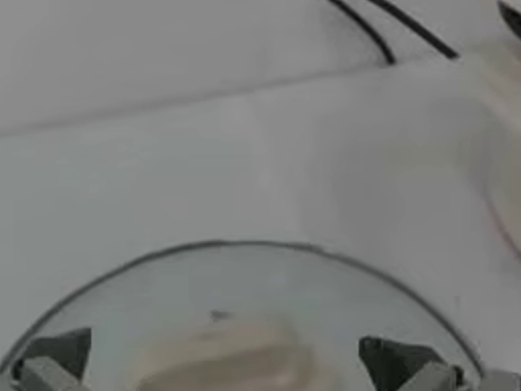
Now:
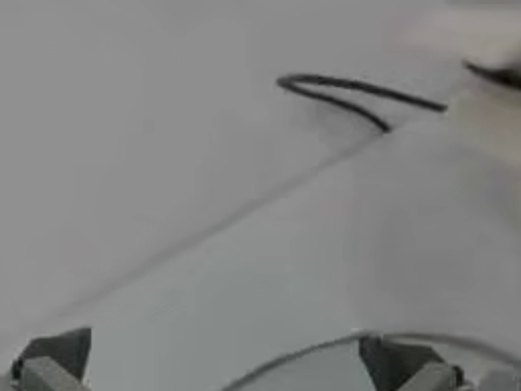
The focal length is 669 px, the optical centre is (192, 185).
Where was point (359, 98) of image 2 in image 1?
[379, 17]
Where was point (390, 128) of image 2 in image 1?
[395, 61]
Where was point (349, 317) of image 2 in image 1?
[295, 222]
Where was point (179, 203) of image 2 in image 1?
[166, 62]
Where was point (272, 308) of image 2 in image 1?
[224, 191]
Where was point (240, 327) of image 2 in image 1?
[187, 198]
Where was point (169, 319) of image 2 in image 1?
[121, 169]
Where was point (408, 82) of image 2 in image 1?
[430, 19]
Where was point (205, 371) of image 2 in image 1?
[141, 228]
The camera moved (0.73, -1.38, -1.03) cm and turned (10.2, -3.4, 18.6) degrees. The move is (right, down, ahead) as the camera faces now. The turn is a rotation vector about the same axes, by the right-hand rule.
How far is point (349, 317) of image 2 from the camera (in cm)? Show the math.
In image 1: (295, 222)
Lens distortion: small
Corrected for the turn = (295, 222) rotated by (-10.2, 3.4, -18.6) degrees = (364, 300)
Parallax in y = 300 - 317 = -17 px
Pixels from centre = 300 - 185 = 115 px
Depth = (focal length * move down - pixels from centre * move ahead) / parallax = (669 * (-1.38) - 115 * (-1.03)) / (-17) = (-923.22 - (-118.45)) / (-17) = -804.77 / (-17) = 47.3 cm
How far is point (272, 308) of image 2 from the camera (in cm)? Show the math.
In image 1: (224, 191)
Lens distortion: small
Corrected for the turn = (224, 191) rotated by (-10.2, 3.4, -18.6) degrees = (284, 292)
Parallax in y = 292 - 308 = -16 px
Pixels from centre = 292 - 185 = 107 px
Depth = (focal length * move down - pixels from centre * move ahead) / parallax = (669 * (-1.38) - 107 * (-1.03)) / (-16) = (-923.22 - (-110.21)) / (-16) = -813.01 / (-16) = 50.8 cm
